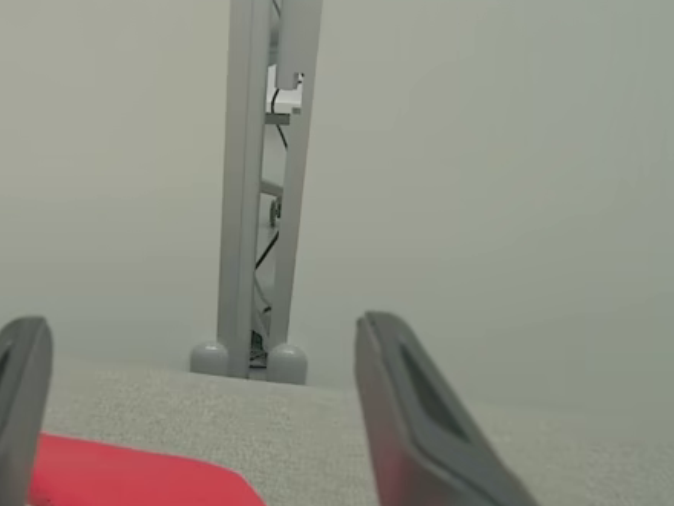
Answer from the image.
From the camera's viewpoint, the farther of the spot at pixel (5, 74) and the spot at pixel (490, 298) is the spot at pixel (490, 298).
From where the picture was taken, the spot at pixel (645, 143) is about 67 cm away.
From the spot at pixel (490, 298) to the spot at pixel (92, 6) it is 43 cm.
The camera is separated from the spot at pixel (671, 371) by 75 cm.
Seen from the camera, the spot at pixel (103, 328) lies further off than the spot at pixel (92, 6) by about 10 cm.
Seen from the camera, the spot at pixel (435, 16) lies at a depth of 64 cm.
